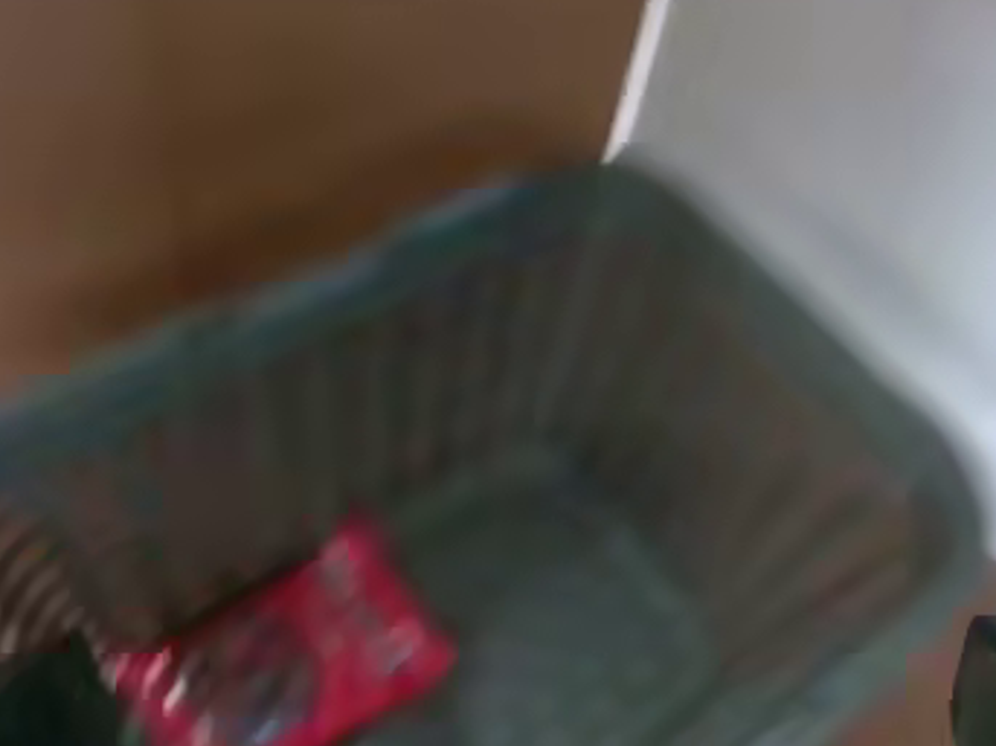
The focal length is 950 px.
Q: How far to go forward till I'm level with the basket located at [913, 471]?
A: 0.314m
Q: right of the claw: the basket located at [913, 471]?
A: yes
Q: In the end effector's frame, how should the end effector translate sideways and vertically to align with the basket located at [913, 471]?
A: 0.183m right / 0.186m down
